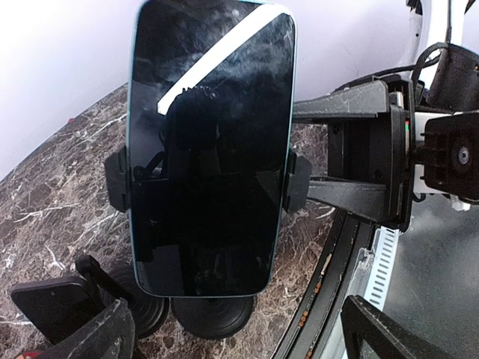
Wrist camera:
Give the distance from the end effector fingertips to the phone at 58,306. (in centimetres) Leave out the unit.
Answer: 13.5
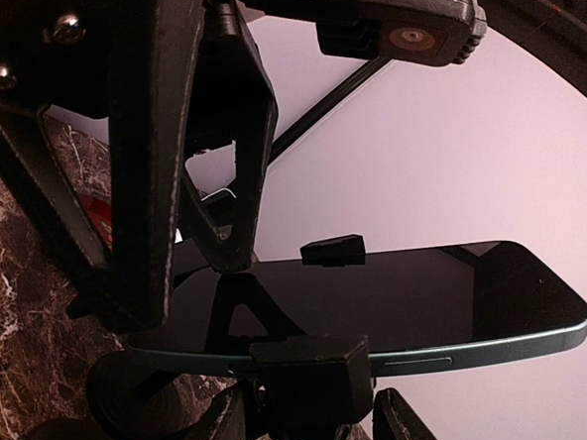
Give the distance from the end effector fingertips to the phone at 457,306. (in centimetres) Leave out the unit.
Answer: 5.3
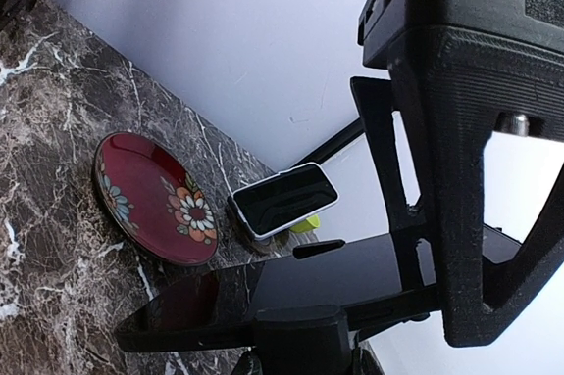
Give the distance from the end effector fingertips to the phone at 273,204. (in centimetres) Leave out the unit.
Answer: 36.4
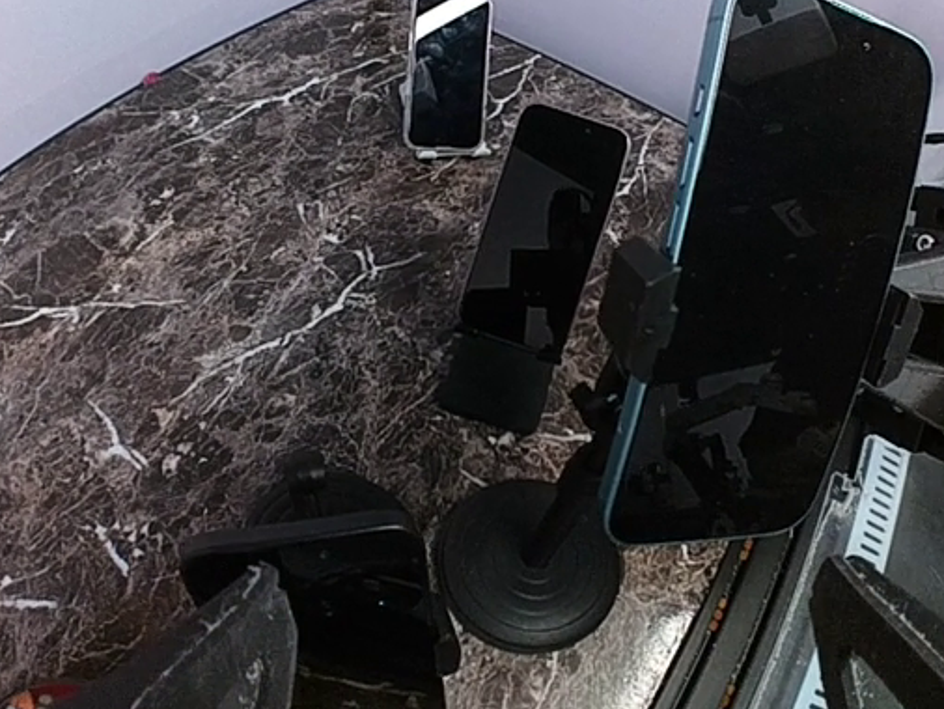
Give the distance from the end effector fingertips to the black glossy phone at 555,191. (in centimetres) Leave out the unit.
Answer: 30.8
